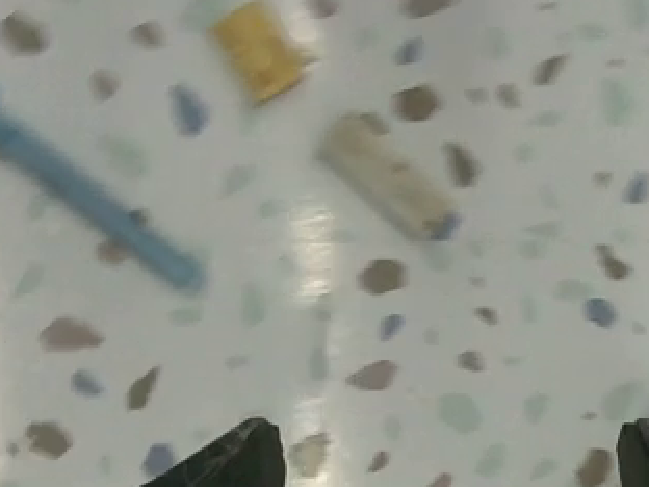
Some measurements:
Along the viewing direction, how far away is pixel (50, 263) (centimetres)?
31.8
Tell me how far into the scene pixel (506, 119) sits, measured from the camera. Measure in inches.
13.5
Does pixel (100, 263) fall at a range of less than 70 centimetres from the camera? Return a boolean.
true
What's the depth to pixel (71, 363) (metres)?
0.318
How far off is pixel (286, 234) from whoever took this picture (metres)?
0.330
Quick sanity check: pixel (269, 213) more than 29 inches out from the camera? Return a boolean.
false
